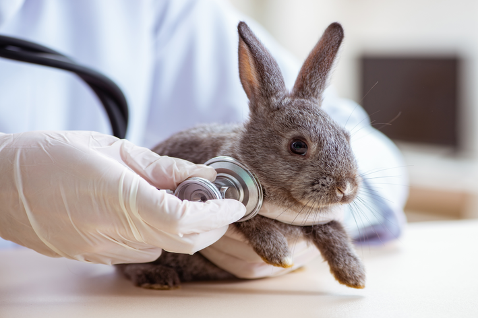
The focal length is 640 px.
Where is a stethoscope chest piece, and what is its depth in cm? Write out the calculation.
Location: (225, 186)
Edges: (181, 182), (261, 189)
Apparent size = √((261 - 181)² + (189 - 182)²) = 80 px
True size ≈ 5.3 cm
Distance = focal length × true size / apparent size = 640 × 5.3 / 80 = 42.4 cm
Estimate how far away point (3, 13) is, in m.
0.529
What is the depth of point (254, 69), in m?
0.449
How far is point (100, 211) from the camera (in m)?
0.404
